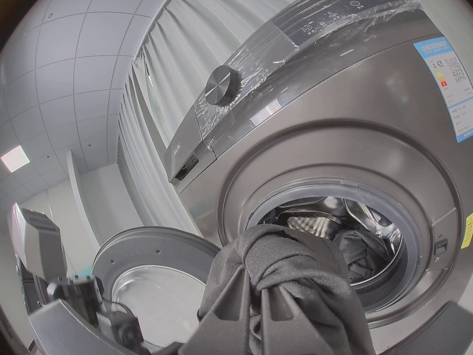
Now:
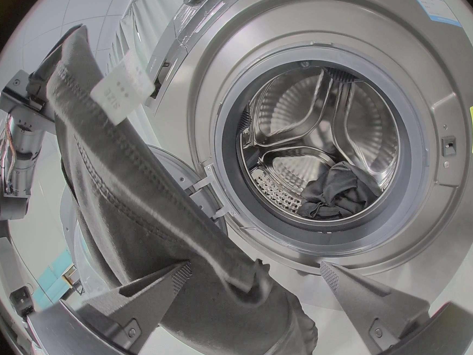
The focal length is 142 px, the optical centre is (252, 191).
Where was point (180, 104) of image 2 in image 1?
[209, 197]
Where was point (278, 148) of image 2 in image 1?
[293, 210]
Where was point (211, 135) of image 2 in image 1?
[241, 228]
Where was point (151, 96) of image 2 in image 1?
[177, 177]
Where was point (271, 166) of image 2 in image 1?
[286, 223]
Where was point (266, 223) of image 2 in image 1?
hidden
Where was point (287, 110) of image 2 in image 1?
hidden
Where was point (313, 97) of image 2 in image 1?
hidden
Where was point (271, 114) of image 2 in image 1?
hidden
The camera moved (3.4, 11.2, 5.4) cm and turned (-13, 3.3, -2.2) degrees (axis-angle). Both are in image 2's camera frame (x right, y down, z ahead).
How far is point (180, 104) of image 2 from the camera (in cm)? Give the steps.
Match in image 1: (209, 197)
Lens distortion: too large to triangulate
Depth by eye ~ 23.2 cm
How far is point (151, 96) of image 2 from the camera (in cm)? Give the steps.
Match in image 1: (177, 177)
Lens distortion: too large to triangulate
Depth by eye ~ 25.8 cm
